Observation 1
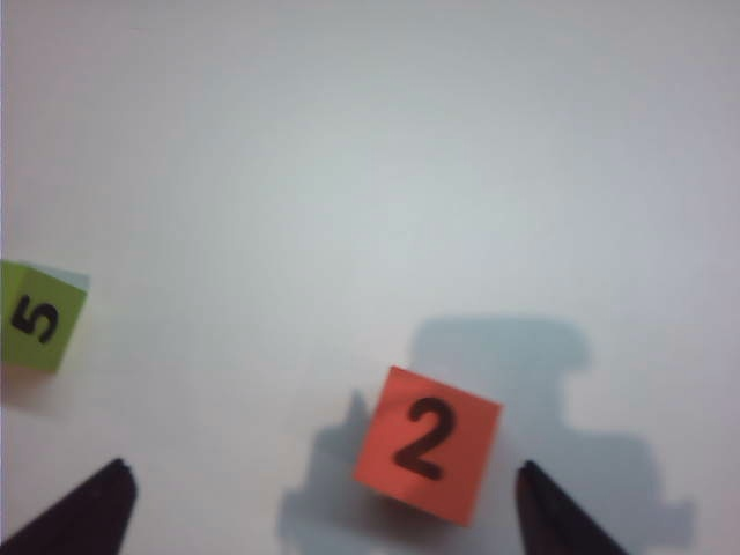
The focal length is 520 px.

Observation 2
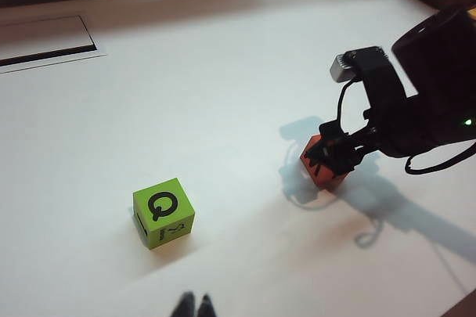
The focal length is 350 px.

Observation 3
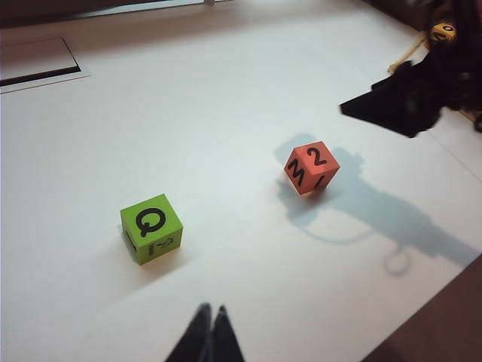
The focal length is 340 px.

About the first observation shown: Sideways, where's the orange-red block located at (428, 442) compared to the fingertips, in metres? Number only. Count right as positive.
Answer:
0.029
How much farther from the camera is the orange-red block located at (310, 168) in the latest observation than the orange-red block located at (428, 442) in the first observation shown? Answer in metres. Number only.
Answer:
0.255
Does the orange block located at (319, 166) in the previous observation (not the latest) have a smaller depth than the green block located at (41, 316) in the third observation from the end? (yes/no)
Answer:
No
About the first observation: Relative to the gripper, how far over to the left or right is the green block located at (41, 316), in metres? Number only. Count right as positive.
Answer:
-0.179
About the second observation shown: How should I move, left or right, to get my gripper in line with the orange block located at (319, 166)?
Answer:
right
